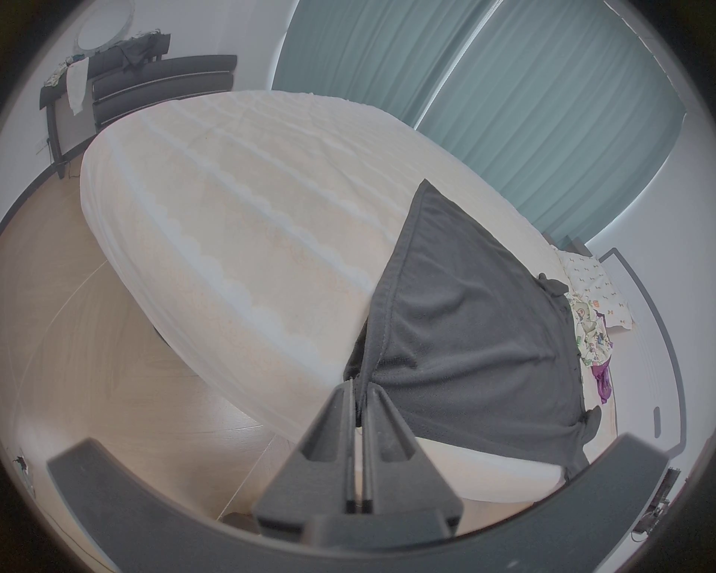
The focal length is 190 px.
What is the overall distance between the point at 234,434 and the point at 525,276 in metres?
0.74

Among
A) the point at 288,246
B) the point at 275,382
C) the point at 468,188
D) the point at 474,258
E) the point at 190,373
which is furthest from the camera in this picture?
the point at 468,188

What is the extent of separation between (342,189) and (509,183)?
5.571 feet

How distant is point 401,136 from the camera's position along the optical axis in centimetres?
62.2

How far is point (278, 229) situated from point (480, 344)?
0.735ft

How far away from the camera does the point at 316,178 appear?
222 mm

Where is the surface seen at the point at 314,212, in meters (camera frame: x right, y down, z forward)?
(-0.043, -0.076, 0.187)

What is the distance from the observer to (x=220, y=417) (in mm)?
357

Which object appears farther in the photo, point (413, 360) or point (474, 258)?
point (474, 258)

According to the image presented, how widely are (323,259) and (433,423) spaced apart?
0.15m

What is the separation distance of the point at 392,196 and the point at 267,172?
0.18m

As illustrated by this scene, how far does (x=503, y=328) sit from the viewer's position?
0.675 ft

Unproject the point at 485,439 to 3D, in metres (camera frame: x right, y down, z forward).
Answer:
(0.114, 0.135, 0.124)

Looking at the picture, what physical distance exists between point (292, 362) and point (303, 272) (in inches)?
2.62

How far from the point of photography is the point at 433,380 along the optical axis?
0.13 meters

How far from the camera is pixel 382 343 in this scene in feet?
0.41

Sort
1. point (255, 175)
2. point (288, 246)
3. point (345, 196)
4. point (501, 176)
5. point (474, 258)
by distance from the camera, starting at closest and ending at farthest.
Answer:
point (288, 246) < point (255, 175) < point (345, 196) < point (474, 258) < point (501, 176)

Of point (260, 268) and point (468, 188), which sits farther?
point (468, 188)

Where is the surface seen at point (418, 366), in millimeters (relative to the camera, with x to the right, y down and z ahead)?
(45, 59, 133)

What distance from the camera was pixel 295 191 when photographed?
0.636 feet

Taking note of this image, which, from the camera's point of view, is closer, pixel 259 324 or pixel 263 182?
pixel 259 324

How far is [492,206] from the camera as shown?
1.992 feet

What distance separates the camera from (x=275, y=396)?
11.2 cm
